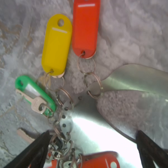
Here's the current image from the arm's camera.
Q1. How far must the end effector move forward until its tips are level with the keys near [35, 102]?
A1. 1.8cm ahead.

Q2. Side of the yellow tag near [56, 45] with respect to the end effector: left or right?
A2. Left.

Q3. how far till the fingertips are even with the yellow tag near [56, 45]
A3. 2.5cm from the fingertips.

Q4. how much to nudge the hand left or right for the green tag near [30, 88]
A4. About 6.2cm to the left, I think.

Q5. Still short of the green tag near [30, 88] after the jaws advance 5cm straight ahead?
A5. no

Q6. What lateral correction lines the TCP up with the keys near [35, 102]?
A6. 5.8cm to the left or so.

